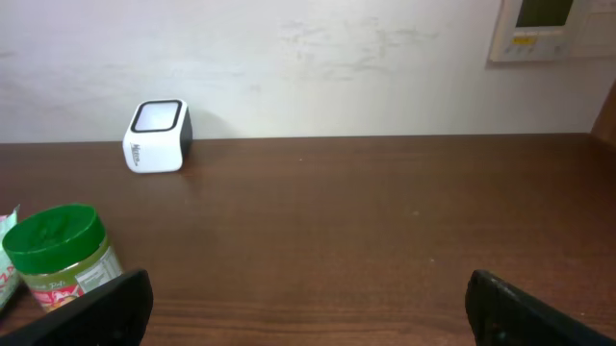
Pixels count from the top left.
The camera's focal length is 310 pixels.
Distance from camera to the spot at (388, 174): does it exceed 40 centimeters?
Yes.
From the camera, how far is the spot at (367, 281)?
Around 30.8 centimeters.
I'm checking: the spot at (236, 187) further than 90 centimeters from the camera?
No.
is the spot at (187, 203) more distant from the lens than the spot at (275, 321)
Yes.
For this photo, is the spot at (141, 171) or the spot at (372, 228) closer to the camera?
The spot at (372, 228).
Tell me the distance between the spot at (275, 321) and the spot at (388, 174).
Around 29.7 centimeters.
